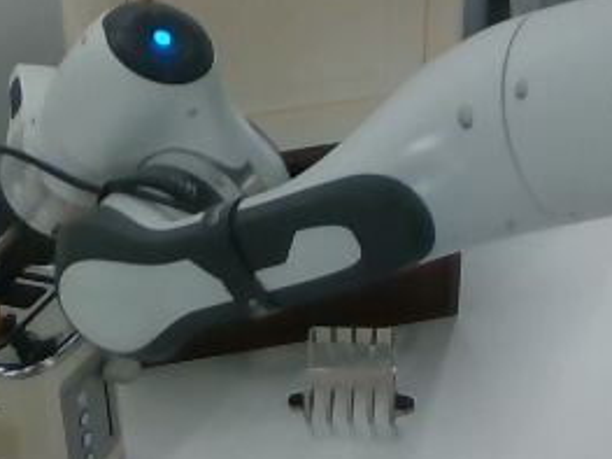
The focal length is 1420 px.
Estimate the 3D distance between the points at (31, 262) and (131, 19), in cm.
22.9
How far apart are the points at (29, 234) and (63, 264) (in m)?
0.15
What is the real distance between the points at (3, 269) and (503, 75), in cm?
45.0
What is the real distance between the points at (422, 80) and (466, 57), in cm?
2.7
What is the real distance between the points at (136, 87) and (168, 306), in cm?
13.3
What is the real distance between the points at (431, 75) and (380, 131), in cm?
3.9
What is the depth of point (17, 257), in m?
1.02
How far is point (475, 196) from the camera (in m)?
0.71
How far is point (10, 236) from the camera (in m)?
1.01
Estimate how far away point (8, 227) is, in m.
1.00
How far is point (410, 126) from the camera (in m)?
0.72
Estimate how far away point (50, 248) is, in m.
1.01
